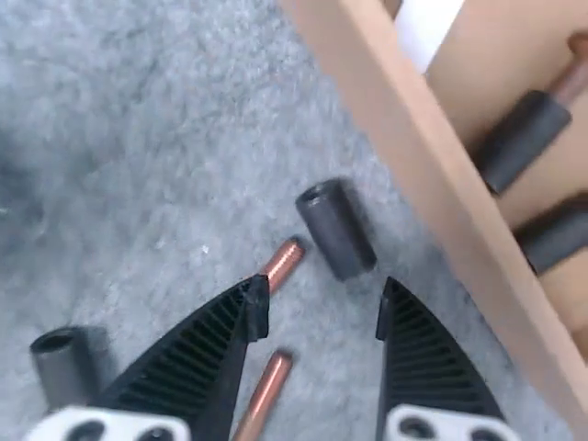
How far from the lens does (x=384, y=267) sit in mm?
169

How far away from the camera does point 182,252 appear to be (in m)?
0.158

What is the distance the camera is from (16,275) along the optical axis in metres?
0.154

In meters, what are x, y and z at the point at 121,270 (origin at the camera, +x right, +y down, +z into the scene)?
(-0.069, 0.019, 0.158)

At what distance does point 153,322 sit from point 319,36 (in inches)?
4.81

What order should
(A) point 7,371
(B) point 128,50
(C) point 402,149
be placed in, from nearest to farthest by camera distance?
(C) point 402,149 → (B) point 128,50 → (A) point 7,371

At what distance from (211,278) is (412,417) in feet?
0.343

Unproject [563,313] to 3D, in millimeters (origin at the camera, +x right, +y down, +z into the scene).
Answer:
(114, 41, 181)

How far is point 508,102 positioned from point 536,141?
2.2 cm

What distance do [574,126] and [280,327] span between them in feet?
0.456

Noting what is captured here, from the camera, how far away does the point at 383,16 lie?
7.9 centimetres

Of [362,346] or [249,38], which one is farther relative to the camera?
[362,346]

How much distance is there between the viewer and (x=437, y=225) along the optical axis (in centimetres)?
14.1

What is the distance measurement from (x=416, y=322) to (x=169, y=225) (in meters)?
0.096

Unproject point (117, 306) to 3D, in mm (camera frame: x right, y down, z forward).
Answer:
(-72, 33, 162)

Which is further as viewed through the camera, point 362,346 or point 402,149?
point 362,346

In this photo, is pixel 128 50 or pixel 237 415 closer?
pixel 128 50

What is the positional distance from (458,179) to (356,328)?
103 millimetres

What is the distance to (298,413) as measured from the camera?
0.606 ft

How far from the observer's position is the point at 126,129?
0.143m

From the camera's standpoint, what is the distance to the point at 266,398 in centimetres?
17.1

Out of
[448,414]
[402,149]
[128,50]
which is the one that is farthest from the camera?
[128,50]

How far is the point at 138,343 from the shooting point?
0.549 ft
